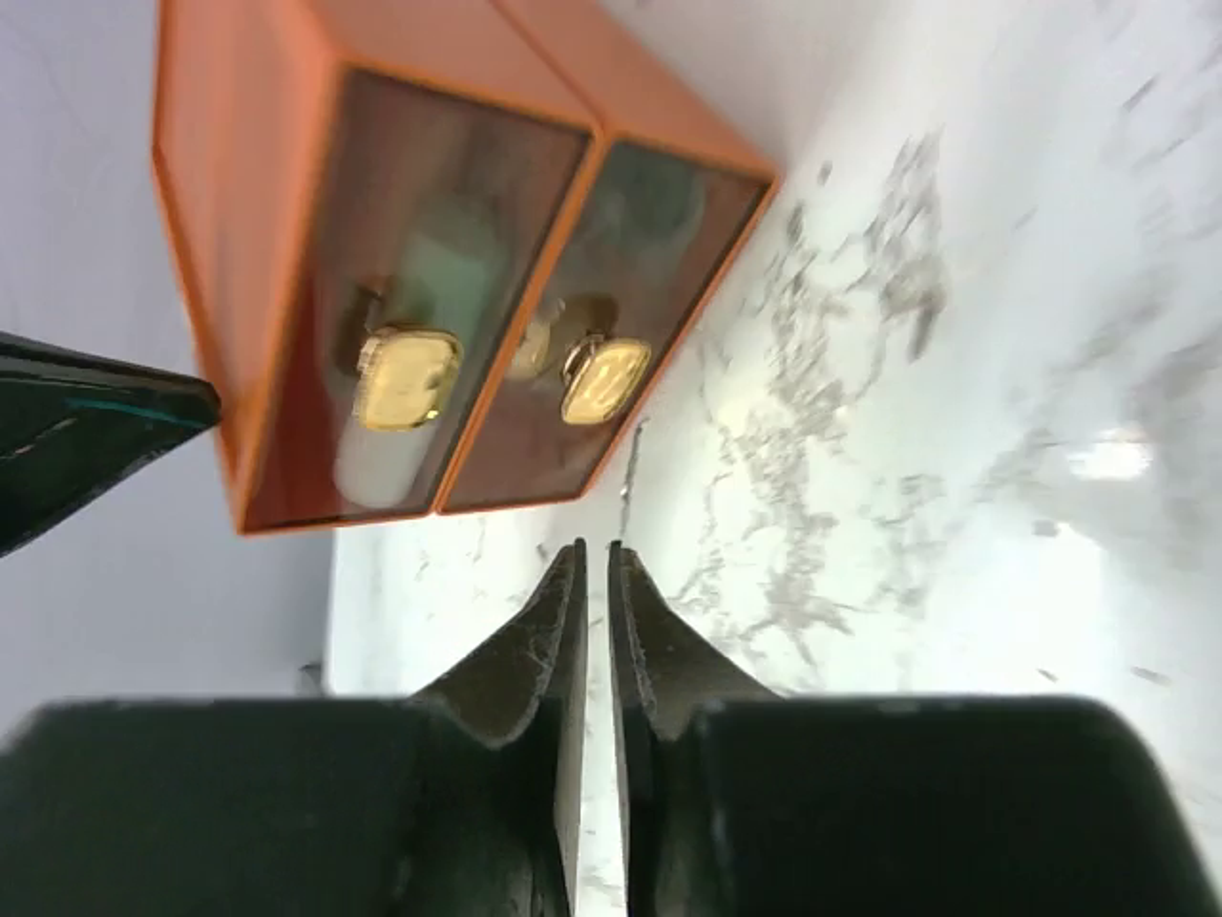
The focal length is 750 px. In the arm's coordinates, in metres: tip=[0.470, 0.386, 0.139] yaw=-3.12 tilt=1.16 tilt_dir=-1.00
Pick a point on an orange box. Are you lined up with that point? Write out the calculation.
Orange box: at (455, 218)
Going straight down, the gripper lands at: (891, 536)
Gap right in the picture ~ -0.054 m
Gap up in the picture ~ 0.084 m
Picture right, in the arm's axes = (cos(yaw), sin(yaw)) = (cos(-3.12), sin(-3.12)) = (-1.000, -0.022)
Picture up, in the arm's axes = (-sin(yaw), cos(yaw)) = (0.022, -1.000)
Move = gap right * picture right + gap up * picture up = -0.054 * (-1.000, -0.022) + 0.084 * (0.022, -1.000) = (0.056, -0.083) m
New position = tip + move = (0.470, 0.386) + (0.056, -0.083) = (0.526, 0.303) m
Length of the move = sqrt(0.056**2 + (-0.083)**2) = 0.100 m
Lined up (within 0.02 m)? 0.100 >= 0.02, so no
